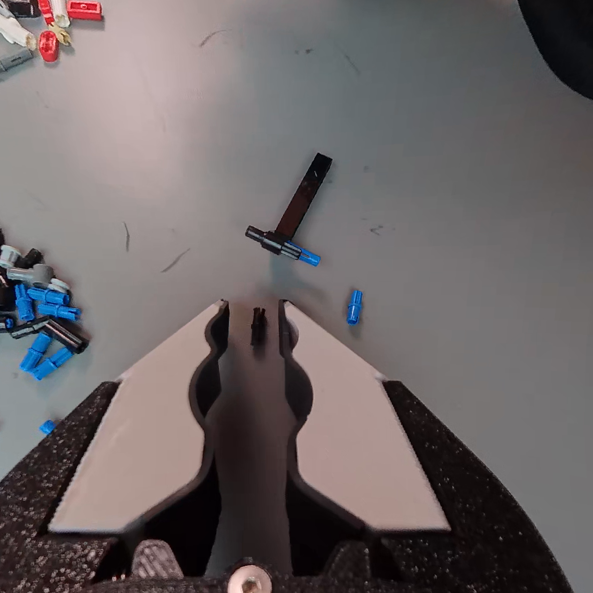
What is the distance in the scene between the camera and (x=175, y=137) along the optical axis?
0.191 m

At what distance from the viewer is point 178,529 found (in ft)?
0.201

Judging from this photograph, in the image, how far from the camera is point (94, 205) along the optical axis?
0.170 metres

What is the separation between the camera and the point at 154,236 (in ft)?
0.553

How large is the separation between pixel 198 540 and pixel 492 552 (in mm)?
102

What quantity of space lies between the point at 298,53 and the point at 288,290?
0.139 meters

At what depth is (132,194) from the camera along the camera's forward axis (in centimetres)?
17.5

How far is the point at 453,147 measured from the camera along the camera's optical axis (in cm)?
21.7

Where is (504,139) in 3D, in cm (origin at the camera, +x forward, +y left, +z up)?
(22.5, -10.8, 7.9)

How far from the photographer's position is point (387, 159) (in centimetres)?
20.7

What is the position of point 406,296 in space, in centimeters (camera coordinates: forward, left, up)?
(17.8, -4.9, -0.2)

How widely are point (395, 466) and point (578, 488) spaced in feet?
0.440

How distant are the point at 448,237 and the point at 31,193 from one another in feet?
0.635

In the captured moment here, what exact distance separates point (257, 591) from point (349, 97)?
22.6 centimetres

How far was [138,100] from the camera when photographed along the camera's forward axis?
196mm

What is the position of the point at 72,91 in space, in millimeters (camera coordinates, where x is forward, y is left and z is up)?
(192, 111, 99)

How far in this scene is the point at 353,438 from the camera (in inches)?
3.07
